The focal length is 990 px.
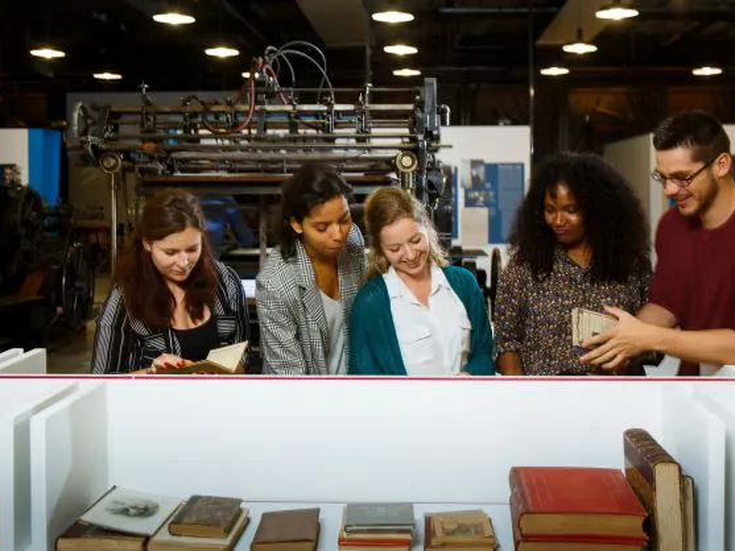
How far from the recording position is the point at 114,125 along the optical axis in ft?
14.3

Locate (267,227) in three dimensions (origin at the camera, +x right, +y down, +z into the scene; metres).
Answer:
(-0.49, -0.24, 4.86)

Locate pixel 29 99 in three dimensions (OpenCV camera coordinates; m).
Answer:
(-3.20, -1.67, 9.40)

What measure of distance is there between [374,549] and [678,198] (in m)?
1.26

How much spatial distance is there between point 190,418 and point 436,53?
25.4 ft

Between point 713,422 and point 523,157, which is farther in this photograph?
point 523,157

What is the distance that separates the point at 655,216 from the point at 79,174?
5.14 m

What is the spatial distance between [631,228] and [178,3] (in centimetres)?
732

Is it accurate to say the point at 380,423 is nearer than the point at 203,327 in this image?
Yes

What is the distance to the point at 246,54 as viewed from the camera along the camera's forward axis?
9407 mm

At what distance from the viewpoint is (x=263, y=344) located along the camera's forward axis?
104 inches

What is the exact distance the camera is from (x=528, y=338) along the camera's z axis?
2600mm

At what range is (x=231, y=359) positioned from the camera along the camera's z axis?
7.15 feet

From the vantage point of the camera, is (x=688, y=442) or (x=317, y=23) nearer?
(x=688, y=442)

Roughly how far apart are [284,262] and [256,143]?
5.69 ft

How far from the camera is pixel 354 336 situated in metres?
2.59

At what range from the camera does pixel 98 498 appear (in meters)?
1.90

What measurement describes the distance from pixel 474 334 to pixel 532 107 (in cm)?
684

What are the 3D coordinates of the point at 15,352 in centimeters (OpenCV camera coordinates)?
(-81, 18, 227)

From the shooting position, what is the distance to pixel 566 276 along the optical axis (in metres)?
2.58

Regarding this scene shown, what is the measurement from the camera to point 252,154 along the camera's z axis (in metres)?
4.31

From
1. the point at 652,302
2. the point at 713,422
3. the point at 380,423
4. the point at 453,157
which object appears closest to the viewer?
the point at 713,422

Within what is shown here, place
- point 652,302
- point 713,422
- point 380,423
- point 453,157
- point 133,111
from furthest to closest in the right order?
point 453,157, point 133,111, point 652,302, point 380,423, point 713,422
